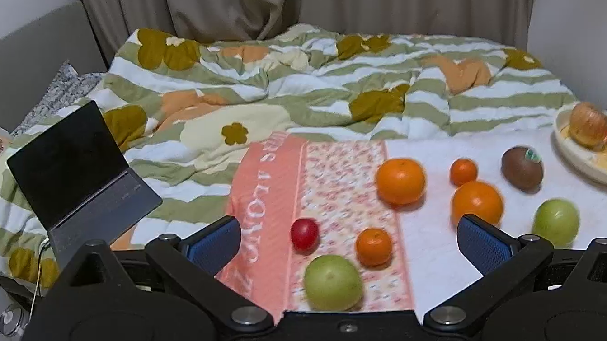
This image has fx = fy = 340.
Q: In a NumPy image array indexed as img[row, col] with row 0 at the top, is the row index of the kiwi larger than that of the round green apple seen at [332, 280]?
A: No.
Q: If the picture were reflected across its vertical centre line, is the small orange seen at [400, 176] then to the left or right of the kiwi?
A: Right.
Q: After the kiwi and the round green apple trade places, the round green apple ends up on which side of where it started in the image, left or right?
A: Right.
